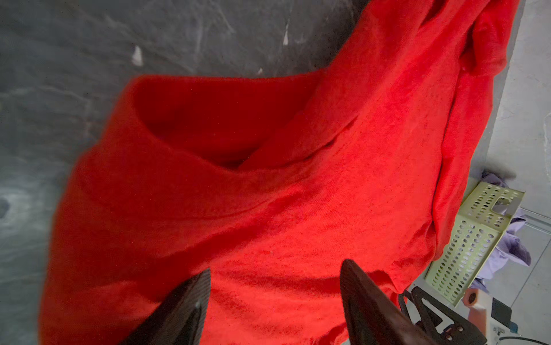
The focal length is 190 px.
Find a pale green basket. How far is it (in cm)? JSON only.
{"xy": [481, 225], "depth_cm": 44.5}
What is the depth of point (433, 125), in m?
0.191
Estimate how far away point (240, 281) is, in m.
0.109
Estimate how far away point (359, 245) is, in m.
0.180
